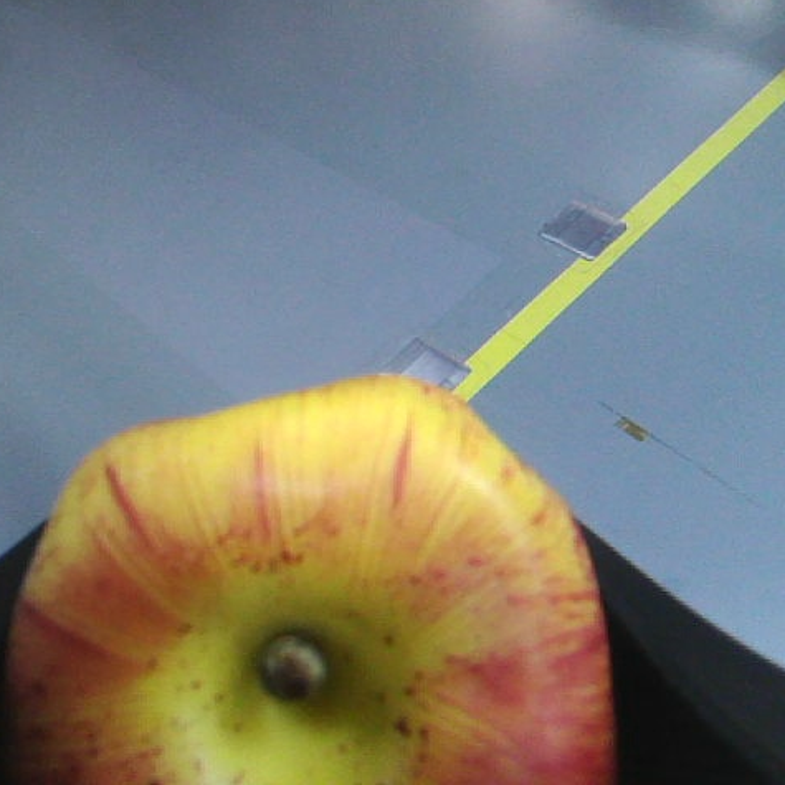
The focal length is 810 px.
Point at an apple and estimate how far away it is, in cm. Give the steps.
Pixel: (316, 604)
Endpoints: (23, 580), (595, 580)
Apparent size = 595 - 23 = 572 px
Physical size ~ 6.2 cm
Distance = focal length * physical size / apparent size = 810 * 6.2 / 572 = 8.8 cm
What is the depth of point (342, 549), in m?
0.085
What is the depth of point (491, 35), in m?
2.014
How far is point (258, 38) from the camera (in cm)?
214.7
